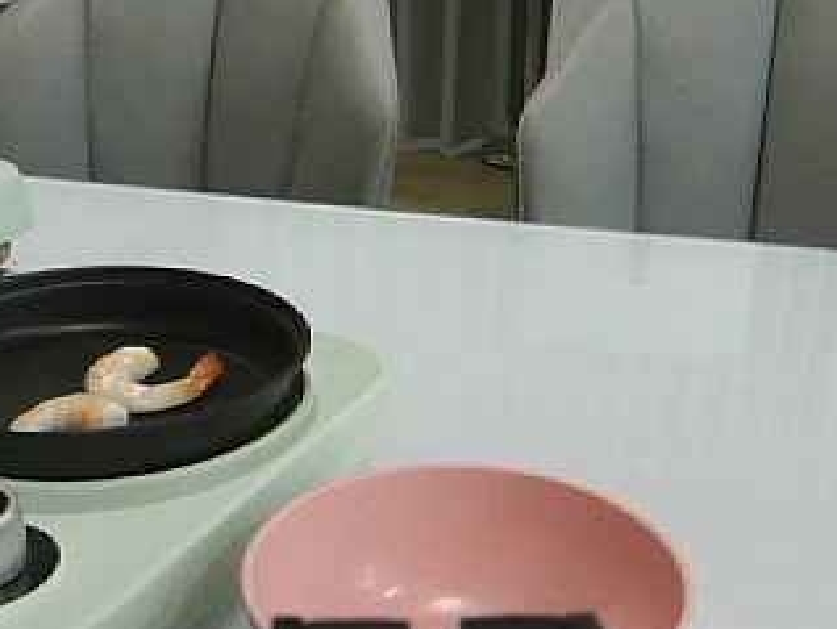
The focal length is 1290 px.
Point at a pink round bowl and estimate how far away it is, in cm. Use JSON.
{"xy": [472, 567], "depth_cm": 41.9}
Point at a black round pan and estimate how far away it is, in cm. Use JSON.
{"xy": [80, 364], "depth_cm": 51.9}
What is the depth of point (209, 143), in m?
1.402
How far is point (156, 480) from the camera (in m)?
0.421
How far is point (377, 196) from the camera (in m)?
1.254
